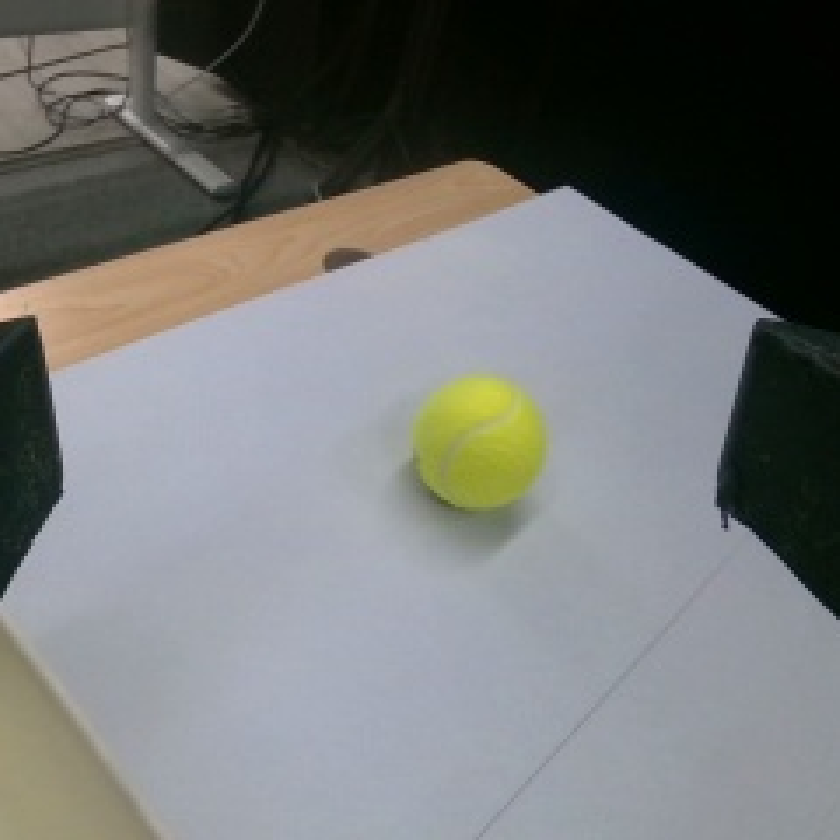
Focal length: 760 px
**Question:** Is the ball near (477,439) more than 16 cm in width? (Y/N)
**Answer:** N

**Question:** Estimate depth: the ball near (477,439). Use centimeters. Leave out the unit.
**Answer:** 35

